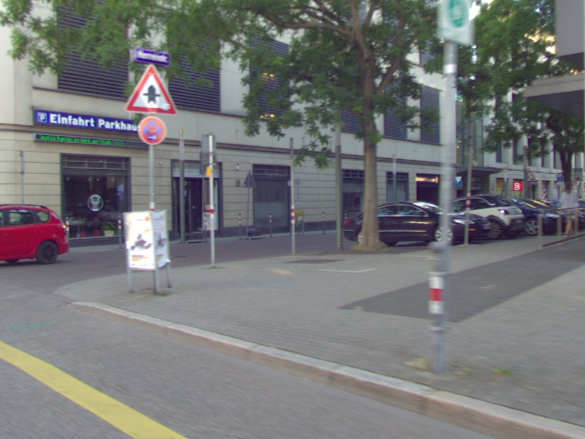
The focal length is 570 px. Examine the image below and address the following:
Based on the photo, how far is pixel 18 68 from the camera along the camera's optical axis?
1932 centimetres

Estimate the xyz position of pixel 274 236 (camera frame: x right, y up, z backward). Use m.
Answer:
(-0.74, -0.69, -23.50)

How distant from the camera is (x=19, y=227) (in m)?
14.1

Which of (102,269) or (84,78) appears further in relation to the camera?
(84,78)

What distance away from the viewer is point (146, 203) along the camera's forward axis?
23.4 metres

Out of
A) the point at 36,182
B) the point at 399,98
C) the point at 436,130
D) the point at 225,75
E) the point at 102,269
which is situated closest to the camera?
the point at 102,269

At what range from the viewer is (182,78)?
2473 centimetres

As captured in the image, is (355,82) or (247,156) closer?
(355,82)

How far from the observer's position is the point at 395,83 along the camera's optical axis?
1819cm

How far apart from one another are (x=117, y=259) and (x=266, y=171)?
16.0 metres

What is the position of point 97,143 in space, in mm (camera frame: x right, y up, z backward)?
(-7496, 2844, -21693)

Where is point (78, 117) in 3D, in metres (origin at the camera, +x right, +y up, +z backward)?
(-7.95, 3.69, -20.92)

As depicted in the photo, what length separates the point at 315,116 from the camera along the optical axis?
1442 cm

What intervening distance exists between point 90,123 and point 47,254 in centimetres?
798

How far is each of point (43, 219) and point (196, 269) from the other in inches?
273

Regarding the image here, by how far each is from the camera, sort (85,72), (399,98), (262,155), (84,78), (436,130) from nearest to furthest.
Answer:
(399,98)
(85,72)
(84,78)
(262,155)
(436,130)

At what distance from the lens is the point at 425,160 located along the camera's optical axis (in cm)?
4187

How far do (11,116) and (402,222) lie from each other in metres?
13.5

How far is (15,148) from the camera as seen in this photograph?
19309 millimetres

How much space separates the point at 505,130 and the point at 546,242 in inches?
783

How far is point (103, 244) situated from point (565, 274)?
51.4 ft

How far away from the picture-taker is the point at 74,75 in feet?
68.5

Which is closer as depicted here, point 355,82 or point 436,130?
point 355,82
